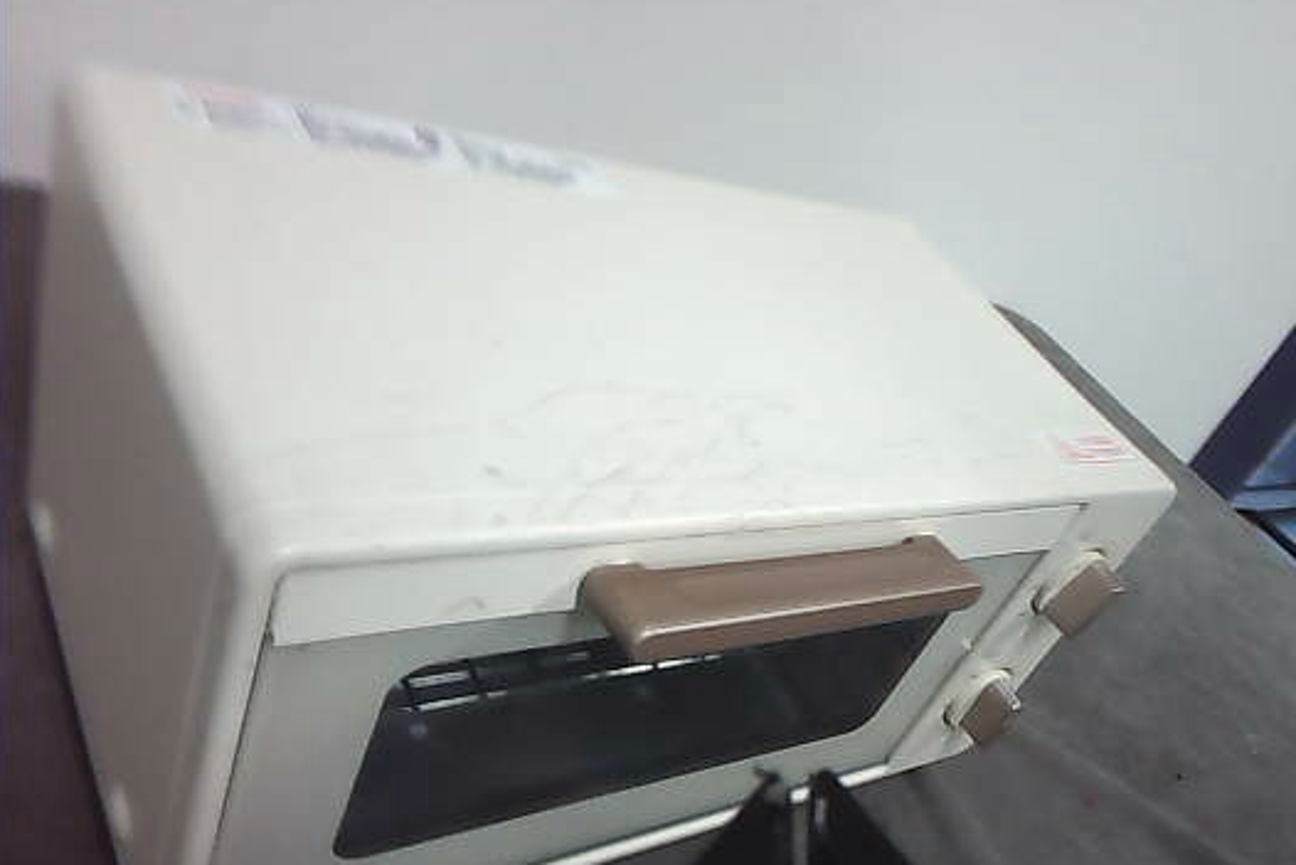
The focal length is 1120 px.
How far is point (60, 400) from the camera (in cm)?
36.4
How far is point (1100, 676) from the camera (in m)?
0.725
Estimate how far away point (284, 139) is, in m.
0.348
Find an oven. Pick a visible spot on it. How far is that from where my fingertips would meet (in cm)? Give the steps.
Where the fingertips would meet: at (811, 807), depth ≈ 12.3 cm
Oven: at (565, 363), depth ≈ 32.6 cm
Forward = object depth - fingertip depth = 32.6 - 12.3 = 20.3 cm
Right of the fingertips ≈ -7.0 cm
Down from the fingertips ≈ -8.1 cm
Distance = √(forward² + right² + down²) = √(20.3² + (-7.0)² + (-8.1)²) = 22.9 cm
